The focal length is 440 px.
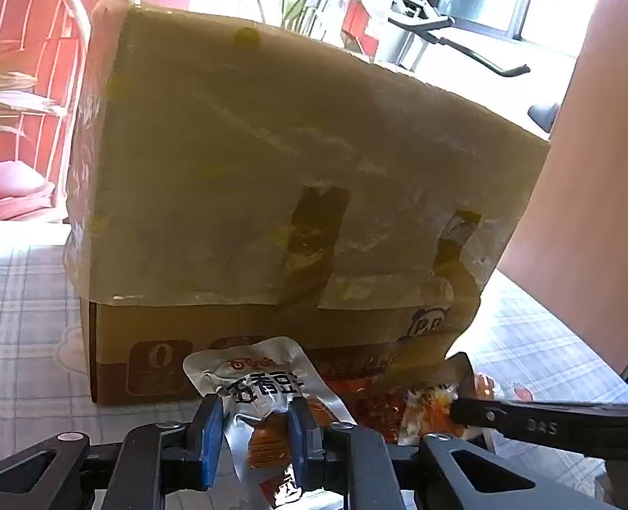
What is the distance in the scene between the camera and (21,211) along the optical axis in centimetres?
45.2

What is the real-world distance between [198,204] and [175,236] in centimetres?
1.8

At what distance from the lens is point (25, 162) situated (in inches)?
16.92

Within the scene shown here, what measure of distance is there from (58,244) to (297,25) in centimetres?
45.2

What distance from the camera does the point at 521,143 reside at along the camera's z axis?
0.254m

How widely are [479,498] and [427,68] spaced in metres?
1.760

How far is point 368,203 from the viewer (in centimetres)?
22.2

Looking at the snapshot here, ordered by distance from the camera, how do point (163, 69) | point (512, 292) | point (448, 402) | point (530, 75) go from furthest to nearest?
point (530, 75) > point (512, 292) > point (448, 402) > point (163, 69)

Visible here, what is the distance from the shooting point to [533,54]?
48.30 inches

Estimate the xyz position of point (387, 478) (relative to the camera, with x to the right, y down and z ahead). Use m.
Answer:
(0.015, 0.042, 0.076)

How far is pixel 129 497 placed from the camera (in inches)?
2.47

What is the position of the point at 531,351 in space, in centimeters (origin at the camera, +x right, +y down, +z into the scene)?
(24.7, 10.1, 44.9)

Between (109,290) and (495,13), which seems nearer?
(109,290)

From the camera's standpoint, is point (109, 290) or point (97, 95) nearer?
point (97, 95)

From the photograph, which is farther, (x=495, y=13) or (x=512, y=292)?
(x=495, y=13)

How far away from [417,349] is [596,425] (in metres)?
0.135

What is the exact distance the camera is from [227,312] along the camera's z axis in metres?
0.220

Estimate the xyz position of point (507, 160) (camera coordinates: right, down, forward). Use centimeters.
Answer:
(12.2, -6.0, 25.6)

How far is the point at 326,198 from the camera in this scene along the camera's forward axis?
0.686ft

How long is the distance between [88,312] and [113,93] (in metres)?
0.102

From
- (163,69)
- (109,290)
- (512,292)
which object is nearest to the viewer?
(163,69)

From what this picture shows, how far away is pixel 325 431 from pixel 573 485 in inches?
11.71

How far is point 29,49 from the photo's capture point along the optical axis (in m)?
0.365
